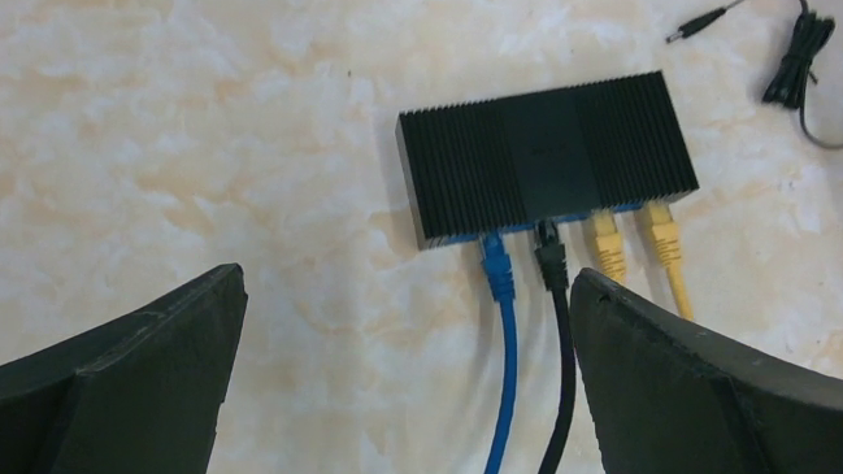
> To back away from the yellow plug seen at (661,225), should the gripper move toward the right or left side of the image?
Left
> If the camera had to face the yellow plug seen at (661,225) squarely, which way would it rotate, left or right?
Right
